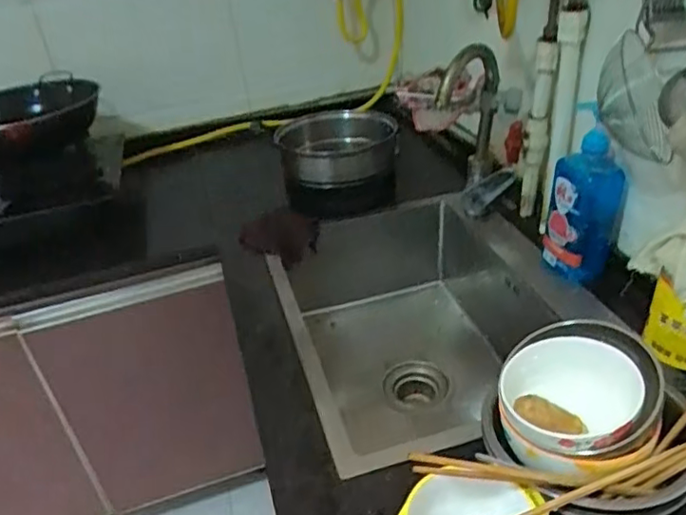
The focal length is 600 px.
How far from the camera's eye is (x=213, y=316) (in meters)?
1.301

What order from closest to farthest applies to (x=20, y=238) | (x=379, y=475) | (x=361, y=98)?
(x=379, y=475), (x=20, y=238), (x=361, y=98)

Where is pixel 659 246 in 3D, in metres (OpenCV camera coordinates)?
(0.347, -0.012, 0.660)

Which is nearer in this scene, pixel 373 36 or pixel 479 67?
pixel 479 67

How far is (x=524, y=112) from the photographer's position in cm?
96.7

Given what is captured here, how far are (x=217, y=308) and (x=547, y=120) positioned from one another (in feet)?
2.474

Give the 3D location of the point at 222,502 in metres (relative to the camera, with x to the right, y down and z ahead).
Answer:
(-0.307, 0.624, 1.537)

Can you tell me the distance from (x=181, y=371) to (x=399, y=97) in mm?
805

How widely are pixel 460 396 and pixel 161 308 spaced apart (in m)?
0.632

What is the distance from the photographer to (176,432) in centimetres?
146.7

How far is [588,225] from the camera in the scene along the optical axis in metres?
0.879

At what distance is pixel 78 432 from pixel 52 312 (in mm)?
369

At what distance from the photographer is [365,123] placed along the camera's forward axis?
4.057ft

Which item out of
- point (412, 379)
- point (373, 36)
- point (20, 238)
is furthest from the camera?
point (373, 36)

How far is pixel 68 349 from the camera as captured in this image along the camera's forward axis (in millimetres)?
1258

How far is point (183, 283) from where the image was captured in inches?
47.07

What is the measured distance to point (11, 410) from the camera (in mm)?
1308

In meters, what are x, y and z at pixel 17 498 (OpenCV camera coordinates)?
(-0.758, 0.561, 1.404)

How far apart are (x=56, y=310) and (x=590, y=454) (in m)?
1.003

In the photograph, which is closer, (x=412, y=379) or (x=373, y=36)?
(x=412, y=379)

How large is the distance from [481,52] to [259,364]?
565 millimetres

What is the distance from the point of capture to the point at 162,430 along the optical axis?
4.773 feet

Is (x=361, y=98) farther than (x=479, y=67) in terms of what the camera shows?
Yes
